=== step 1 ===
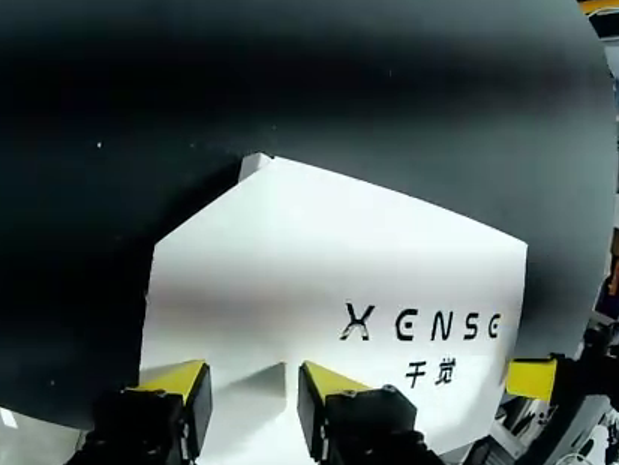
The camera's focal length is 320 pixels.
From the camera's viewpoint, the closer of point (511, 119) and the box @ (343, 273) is the box @ (343, 273).
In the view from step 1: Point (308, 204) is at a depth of 12 centimeters.
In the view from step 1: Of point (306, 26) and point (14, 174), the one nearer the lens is point (14, 174).
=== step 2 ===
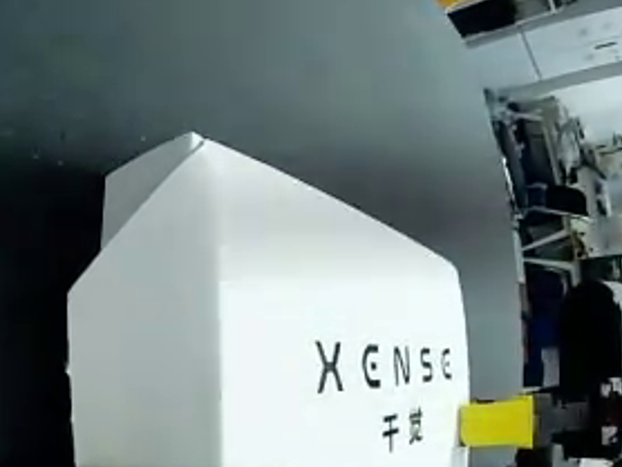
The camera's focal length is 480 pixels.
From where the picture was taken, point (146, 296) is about 11 centimeters away.
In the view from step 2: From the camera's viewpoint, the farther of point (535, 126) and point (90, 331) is point (535, 126).
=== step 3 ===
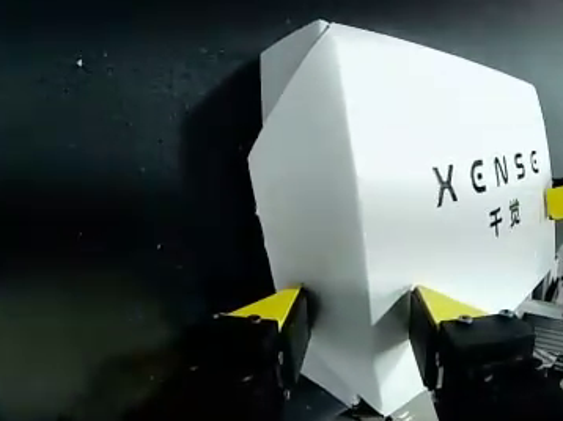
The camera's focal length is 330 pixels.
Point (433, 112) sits 11 centimeters from the camera.
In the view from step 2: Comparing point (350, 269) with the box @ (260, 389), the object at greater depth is point (350, 269).
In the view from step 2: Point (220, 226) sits 11 centimeters from the camera.
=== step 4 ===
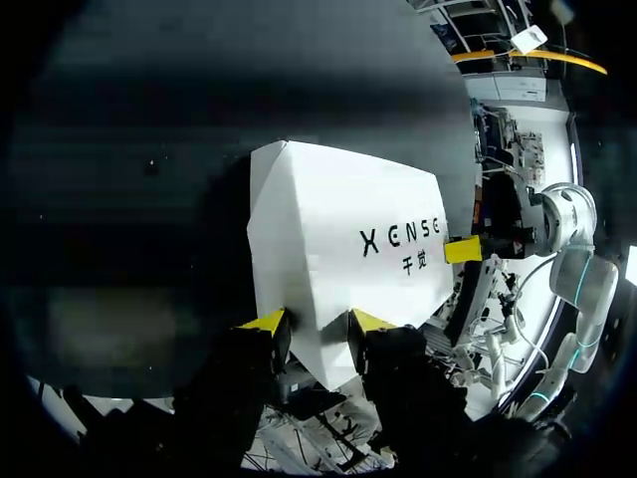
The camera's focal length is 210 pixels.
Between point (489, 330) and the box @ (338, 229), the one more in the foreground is the box @ (338, 229).
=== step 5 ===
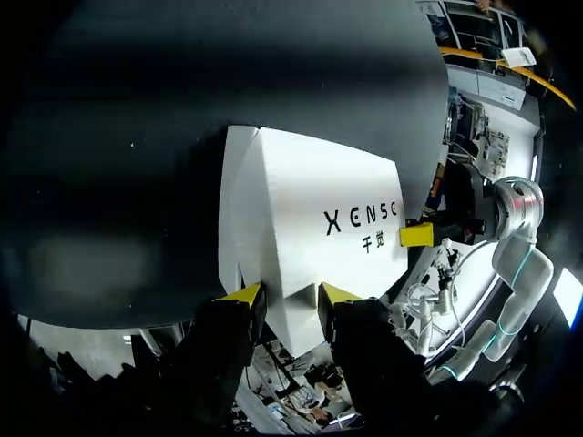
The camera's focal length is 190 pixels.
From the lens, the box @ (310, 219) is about 11 centimeters away.
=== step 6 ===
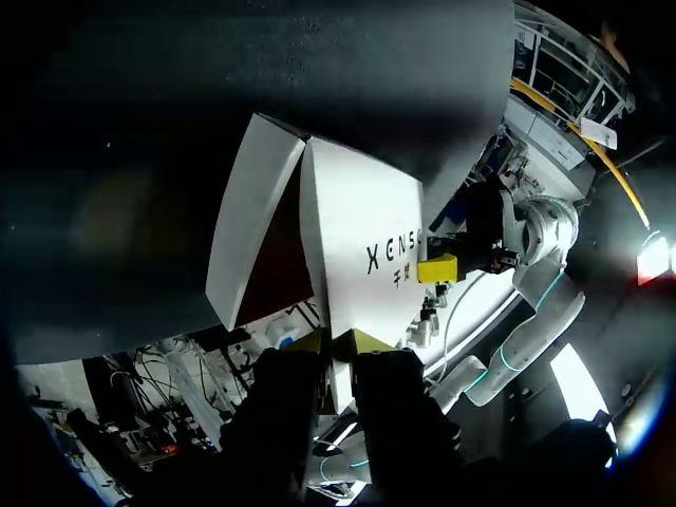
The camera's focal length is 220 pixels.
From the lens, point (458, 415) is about 275 centimeters away.
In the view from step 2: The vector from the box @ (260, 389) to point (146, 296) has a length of 4 centimeters.
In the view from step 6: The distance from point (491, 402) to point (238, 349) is 350 centimeters.
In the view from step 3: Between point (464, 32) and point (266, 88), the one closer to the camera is point (266, 88).
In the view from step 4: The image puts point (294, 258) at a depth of 10 centimeters.
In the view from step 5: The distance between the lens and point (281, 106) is 14 centimeters.
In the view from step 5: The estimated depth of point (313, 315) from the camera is 12 centimeters.
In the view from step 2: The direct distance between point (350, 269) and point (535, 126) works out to 491 centimeters.
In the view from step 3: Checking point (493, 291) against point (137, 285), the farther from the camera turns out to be point (493, 291).
